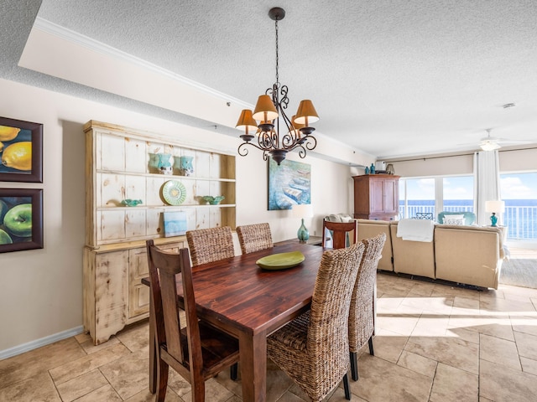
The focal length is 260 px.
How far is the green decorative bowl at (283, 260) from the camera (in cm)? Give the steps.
Endpoints: (256, 264), (304, 257)
Actual span ≈ 38.3 cm
Apparent span = sqrt((304 - 256)^2 + (264 - 257)^2) = 49 px
Distance = focal length * actual span / apparent span = 260 * 38.3 / 49 = 203.2 cm
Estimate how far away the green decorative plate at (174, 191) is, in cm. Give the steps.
Endpoints: (159, 192), (186, 192)
Actual span ≈ 31.8 cm
Apparent span = 186 - 159 = 27 px
Distance = focal length * actual span / apparent span = 260 * 31.8 / 27 = 306.2 cm
